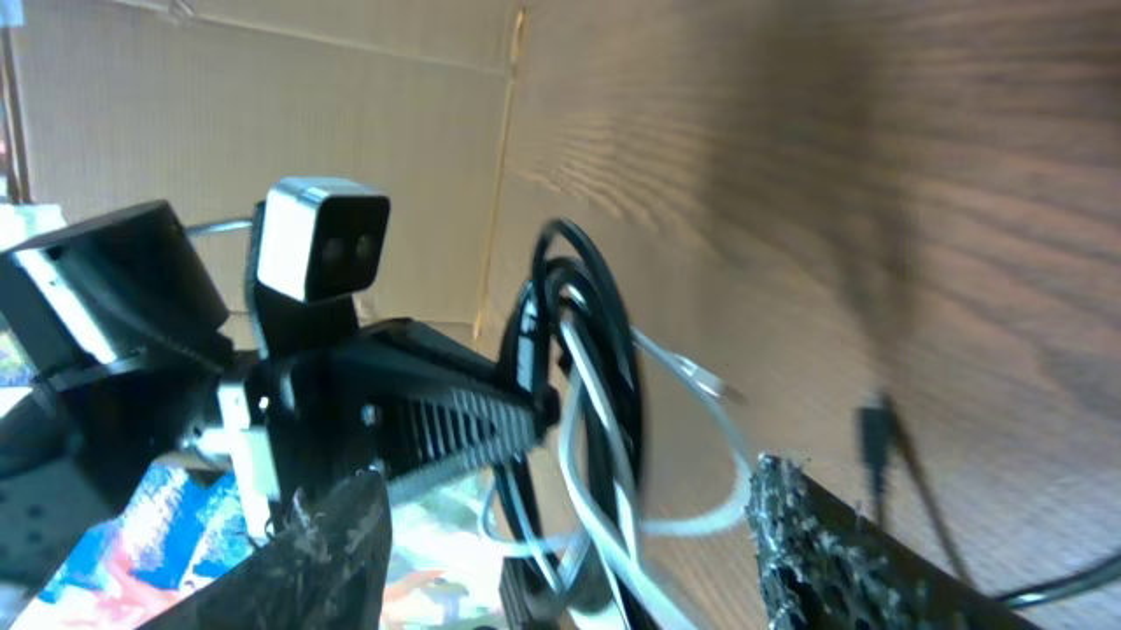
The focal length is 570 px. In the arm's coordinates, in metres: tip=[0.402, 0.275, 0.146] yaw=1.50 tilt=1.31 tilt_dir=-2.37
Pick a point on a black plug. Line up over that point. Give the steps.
Black plug: at (878, 417)
Spot straight below the gripper: (1117, 506)
Error right in the image ≈ -0.066 m
Error up in the image ≈ 0.027 m
Image right, in the arm's axes = (cos(yaw), sin(yaw)) = (cos(1.50), sin(1.50)) = (0.071, 0.997)
Image up, in the arm's axes = (-sin(yaw), cos(yaw)) = (-0.997, 0.071)
Move = error right * image right + error up * image up = -0.066 * (0.071, 0.997) + 0.027 * (-0.997, 0.071) = (-0.032, -0.064) m
New position = tip + move = (0.402, 0.275) + (-0.032, -0.064) = (0.370, 0.211) m
Distance to move = sqrt((-0.032)^2 + (-0.064)^2) = 0.072 m
Lined up already (within 0.02 m)? 0.072 >= 0.02, so no
